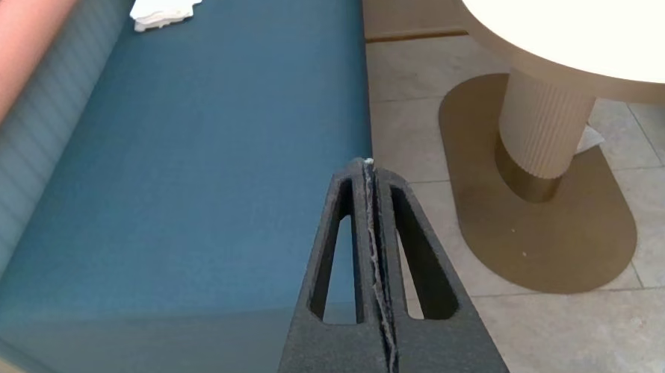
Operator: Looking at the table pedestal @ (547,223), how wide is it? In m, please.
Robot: Roughly 0.402 metres.
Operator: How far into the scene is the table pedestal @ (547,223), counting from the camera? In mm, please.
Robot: Roughly 1134 millimetres.
